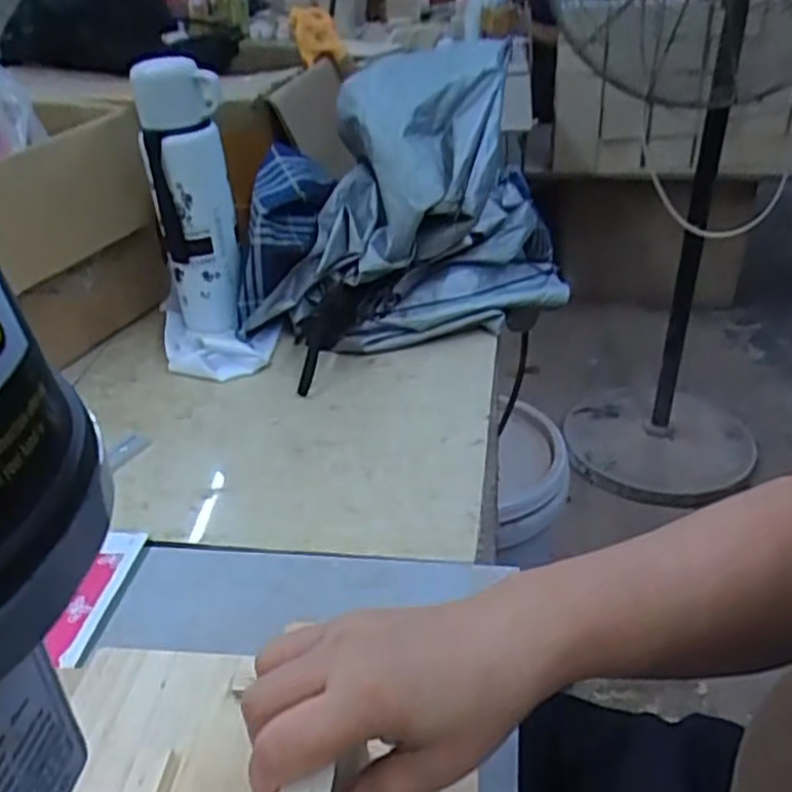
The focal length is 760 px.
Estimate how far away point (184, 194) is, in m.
0.695
